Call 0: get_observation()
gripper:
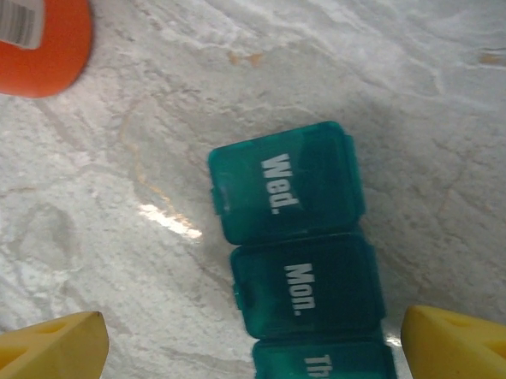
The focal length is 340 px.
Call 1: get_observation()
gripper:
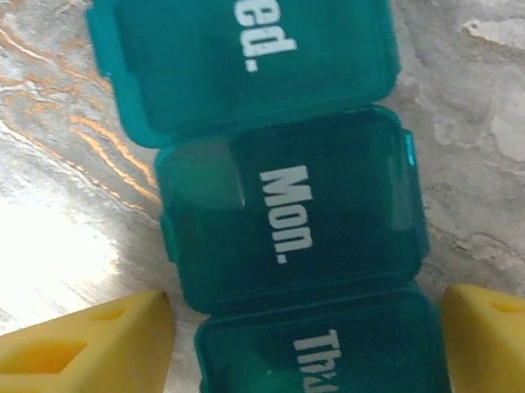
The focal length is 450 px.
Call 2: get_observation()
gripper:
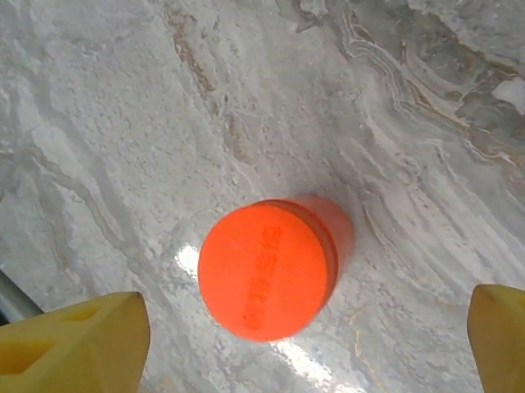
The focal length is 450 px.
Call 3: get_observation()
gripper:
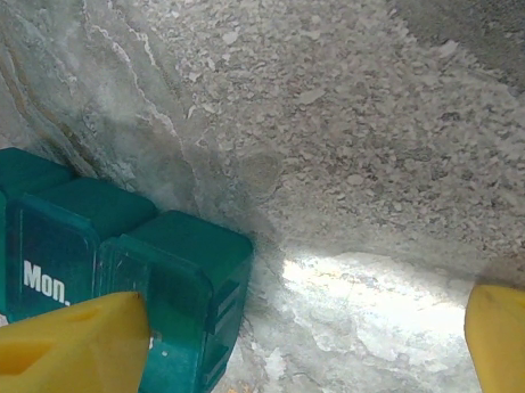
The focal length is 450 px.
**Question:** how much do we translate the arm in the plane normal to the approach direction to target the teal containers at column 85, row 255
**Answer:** Left: 1.9in, then up: 0.3in.

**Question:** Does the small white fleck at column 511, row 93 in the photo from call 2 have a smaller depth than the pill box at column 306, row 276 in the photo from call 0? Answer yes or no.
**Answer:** No.

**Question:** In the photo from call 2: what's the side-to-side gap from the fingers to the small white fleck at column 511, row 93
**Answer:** Right: 4.7in.

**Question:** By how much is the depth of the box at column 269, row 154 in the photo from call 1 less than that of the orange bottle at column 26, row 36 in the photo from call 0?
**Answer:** 1.3in.

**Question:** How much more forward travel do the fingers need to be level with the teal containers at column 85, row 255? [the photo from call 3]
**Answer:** 0.3in.

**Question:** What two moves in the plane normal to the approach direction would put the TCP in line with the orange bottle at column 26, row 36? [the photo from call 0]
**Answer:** Left: 2.7in, then up: 2.9in.

